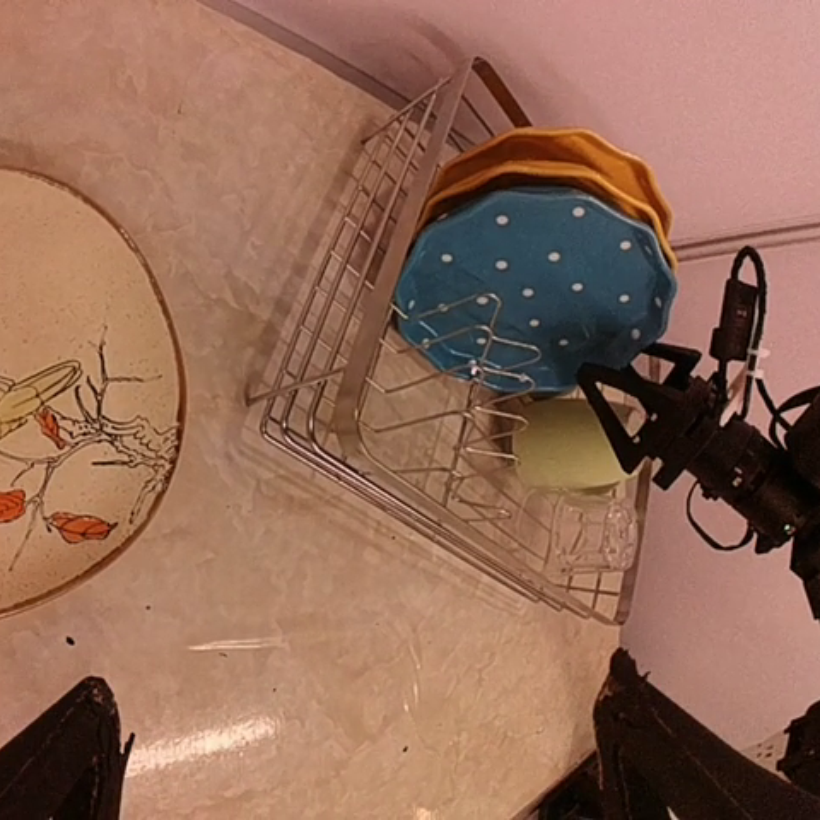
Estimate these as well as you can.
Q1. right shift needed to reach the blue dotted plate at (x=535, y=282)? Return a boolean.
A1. true

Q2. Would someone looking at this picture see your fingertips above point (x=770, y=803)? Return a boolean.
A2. true

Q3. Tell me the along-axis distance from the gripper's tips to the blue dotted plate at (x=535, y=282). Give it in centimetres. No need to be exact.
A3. 33 centimetres

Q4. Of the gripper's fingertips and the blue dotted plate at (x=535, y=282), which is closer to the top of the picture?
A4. the blue dotted plate at (x=535, y=282)

